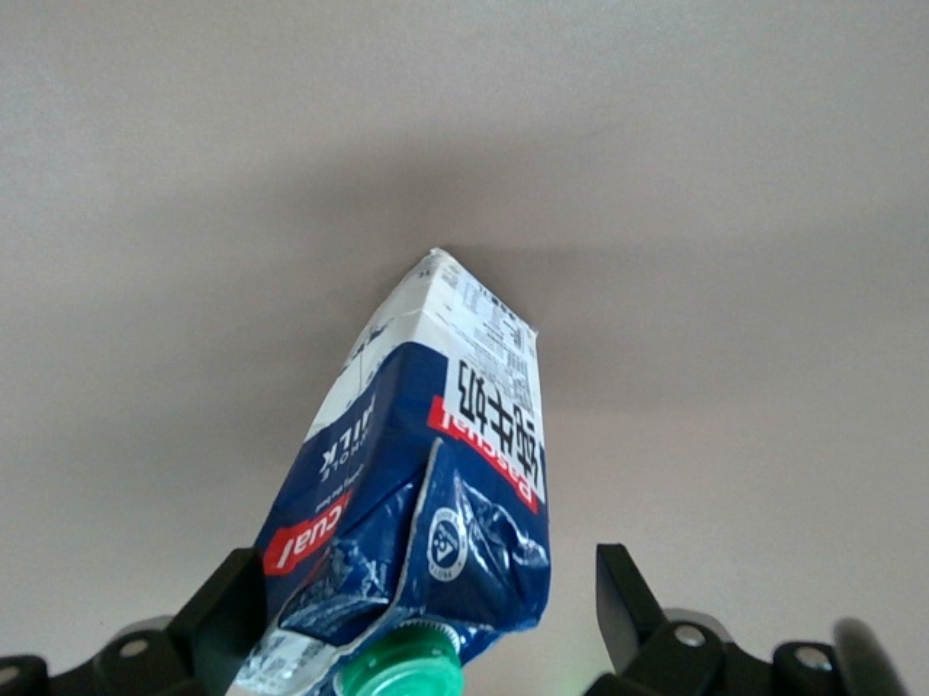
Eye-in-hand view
Need to align with the carton at <434, 466>: what's my horizontal and vertical correction?
[A] right 0.2 cm / down 3.1 cm
[B] right 0.2 cm / up 3.1 cm
[B] right 0.2 cm / up 3.1 cm

